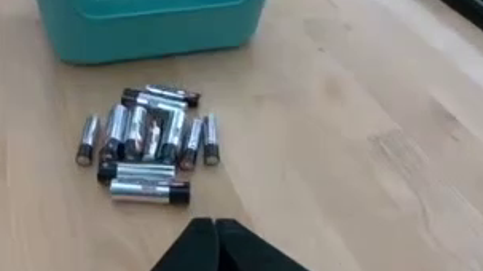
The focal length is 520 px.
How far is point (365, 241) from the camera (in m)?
0.301
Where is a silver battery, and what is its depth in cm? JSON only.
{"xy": [136, 136], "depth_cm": 34.9}
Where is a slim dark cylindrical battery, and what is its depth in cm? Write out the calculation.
Pixel: (128, 190)
Edges: (110, 190), (190, 194)
Size in the image = sqrt((190 - 110)^2 + (194 - 190)^2) = 80 px
True size ≈ 4.9 cm
Distance from the camera = focal length * true size / size in the image = 520 * 4.9 / 80 = 31.9 cm
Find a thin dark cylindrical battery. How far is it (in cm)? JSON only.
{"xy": [90, 133], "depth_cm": 35.8}
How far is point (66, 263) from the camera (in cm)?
28.7
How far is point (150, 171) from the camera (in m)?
0.325
